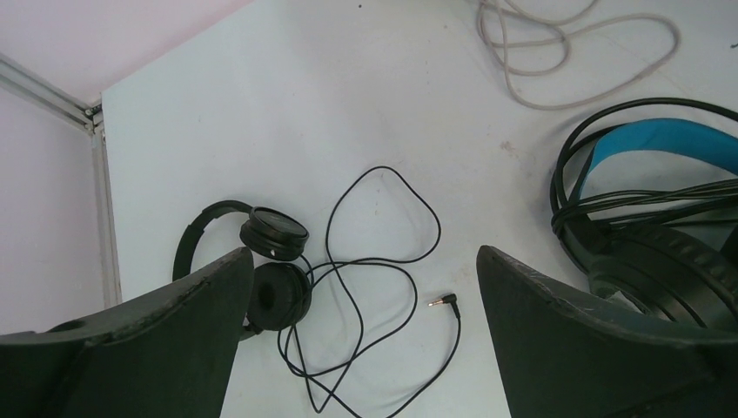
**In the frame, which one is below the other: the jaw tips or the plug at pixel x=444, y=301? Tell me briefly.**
The plug at pixel x=444, y=301 appears below the jaw tips in the frame.

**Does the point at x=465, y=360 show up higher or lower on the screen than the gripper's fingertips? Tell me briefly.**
The point at x=465, y=360 is lower in the image.

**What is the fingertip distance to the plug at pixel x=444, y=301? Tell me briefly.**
Estimated at 232 mm.

